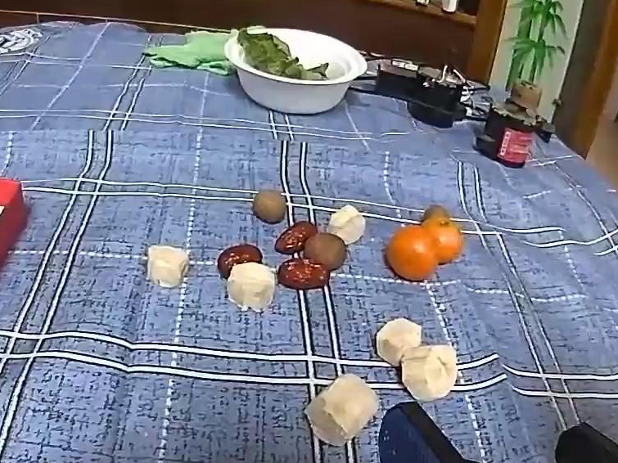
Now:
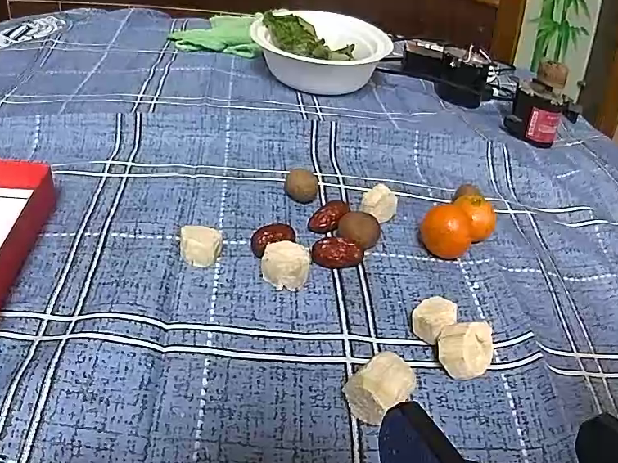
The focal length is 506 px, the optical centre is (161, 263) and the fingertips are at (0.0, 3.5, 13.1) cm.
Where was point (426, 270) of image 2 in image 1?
[391, 291]
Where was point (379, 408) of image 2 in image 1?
[340, 429]
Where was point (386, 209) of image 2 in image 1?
[354, 231]
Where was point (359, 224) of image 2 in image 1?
[326, 245]
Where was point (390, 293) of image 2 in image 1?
[354, 314]
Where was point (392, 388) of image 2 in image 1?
[354, 410]
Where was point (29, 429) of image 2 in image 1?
out of view
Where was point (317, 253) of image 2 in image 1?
[283, 274]
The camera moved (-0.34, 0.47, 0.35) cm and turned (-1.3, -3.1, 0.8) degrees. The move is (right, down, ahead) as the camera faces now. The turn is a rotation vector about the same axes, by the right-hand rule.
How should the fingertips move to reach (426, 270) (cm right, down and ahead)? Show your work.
In image 1: (391, 291)
Lens distortion: too large to triangulate
Estimated depth ≈ 27.3 cm
Right of the camera ≈ 15.9 cm
Down from the camera ≈ 0.4 cm
Offset = (right, down, depth) - fingertips = (15.9, 0.4, 27.3) - (0.0, 3.5, 13.1) = (15.9, -3.1, 14.2) cm
Between the fingers? no
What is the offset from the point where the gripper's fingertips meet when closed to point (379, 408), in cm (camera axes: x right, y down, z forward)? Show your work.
In image 1: (340, 429)
Lens distortion: too large to triangulate
Estimated depth ≈ 18.8 cm
Right of the camera ≈ 9.0 cm
Down from the camera ≈ 6.0 cm
Offset = (right, down, depth) - fingertips = (9.0, 6.0, 18.8) - (0.0, 3.5, 13.1) = (9.0, 2.5, 5.7) cm
Between the fingers? no
